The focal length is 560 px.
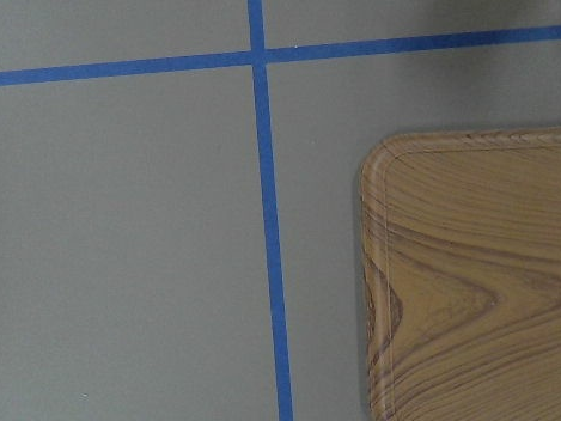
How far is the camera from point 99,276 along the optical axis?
0.39 metres

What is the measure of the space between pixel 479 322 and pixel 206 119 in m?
0.23

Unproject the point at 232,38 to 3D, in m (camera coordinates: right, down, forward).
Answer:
(-0.034, -0.122, 0.394)

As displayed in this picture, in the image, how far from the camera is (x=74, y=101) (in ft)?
1.28

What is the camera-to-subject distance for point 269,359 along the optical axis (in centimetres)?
39.8

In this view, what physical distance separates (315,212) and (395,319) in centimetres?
9.2

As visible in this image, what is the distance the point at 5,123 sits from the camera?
0.39m

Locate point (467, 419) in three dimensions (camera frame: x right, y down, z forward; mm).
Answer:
(128, 143, 390)

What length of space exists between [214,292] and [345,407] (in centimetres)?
12.4

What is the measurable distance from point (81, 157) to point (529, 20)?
331 mm

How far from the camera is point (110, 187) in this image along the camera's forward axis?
39.2cm

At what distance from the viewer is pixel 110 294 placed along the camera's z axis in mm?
393

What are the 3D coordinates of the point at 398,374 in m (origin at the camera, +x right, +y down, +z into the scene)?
(0.081, 0.113, 0.388)

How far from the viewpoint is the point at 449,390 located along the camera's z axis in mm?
389

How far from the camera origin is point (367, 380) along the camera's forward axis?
393mm

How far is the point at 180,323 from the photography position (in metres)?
0.40

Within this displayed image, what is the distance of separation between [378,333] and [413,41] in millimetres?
206

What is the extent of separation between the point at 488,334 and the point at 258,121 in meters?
0.22
